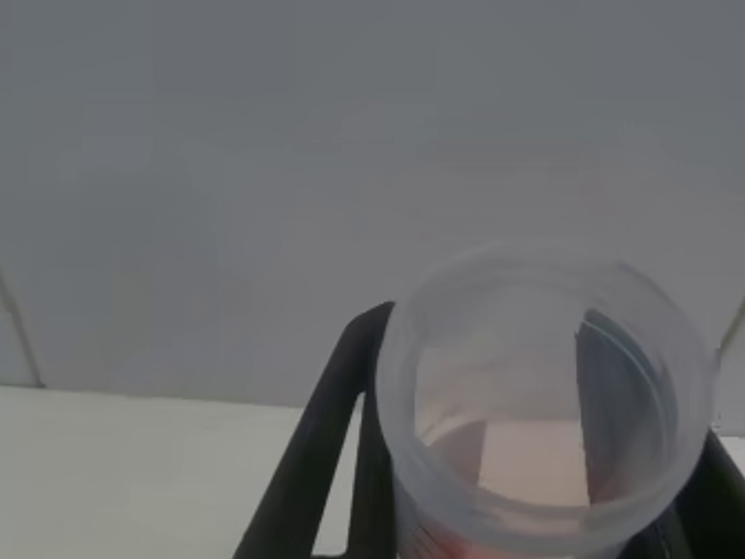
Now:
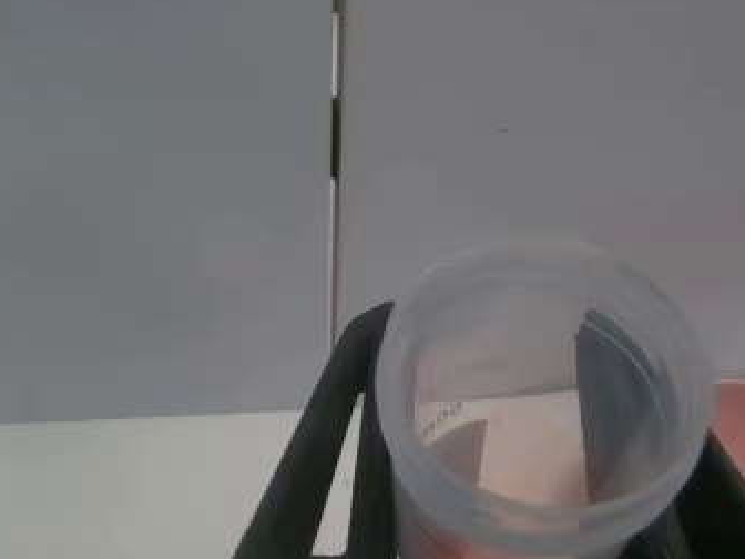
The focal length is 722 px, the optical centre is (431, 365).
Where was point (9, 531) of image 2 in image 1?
hidden
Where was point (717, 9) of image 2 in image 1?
out of view
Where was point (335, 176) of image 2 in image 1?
out of view
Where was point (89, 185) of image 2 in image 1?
[576, 196]
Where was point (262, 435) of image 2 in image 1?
hidden
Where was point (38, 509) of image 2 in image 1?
hidden
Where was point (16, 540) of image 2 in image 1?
hidden
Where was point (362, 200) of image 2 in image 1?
out of view
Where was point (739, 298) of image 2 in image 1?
out of view
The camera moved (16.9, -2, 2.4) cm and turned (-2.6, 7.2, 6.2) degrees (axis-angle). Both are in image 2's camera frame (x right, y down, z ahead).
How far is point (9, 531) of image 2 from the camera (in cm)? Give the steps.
Match in image 1: hidden, so can't triangulate
Depth by eye: about 37.9 cm
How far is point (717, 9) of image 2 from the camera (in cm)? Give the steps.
Match in image 1: out of view, so can't triangulate
Depth by eye: about 31.0 cm
